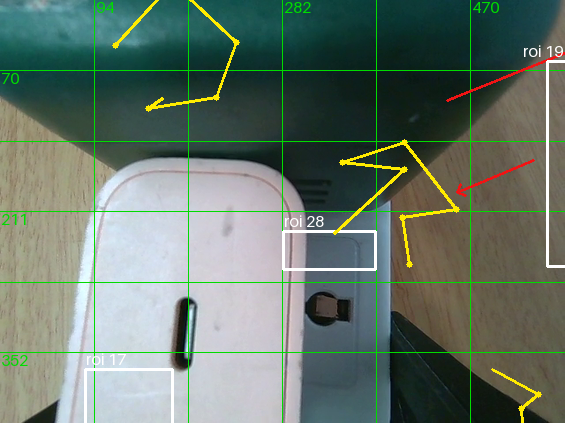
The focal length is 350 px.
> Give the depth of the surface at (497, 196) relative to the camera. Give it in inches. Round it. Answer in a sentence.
The depth is 5 inches.
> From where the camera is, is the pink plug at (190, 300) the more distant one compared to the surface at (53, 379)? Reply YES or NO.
NO
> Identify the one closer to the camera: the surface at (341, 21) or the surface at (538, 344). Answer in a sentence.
Pretty sure it's the surface at (341, 21).
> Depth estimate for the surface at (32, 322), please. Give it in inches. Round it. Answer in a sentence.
It's roughly 5 inches from the lens.
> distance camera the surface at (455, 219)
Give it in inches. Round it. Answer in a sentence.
It's 5 inches away.
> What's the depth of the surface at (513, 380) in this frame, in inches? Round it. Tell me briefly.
Estimated at 4 inches.
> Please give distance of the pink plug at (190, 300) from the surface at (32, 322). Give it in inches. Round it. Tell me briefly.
4 inches or so.
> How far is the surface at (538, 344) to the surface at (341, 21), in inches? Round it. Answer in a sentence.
My estimate is 5 inches.
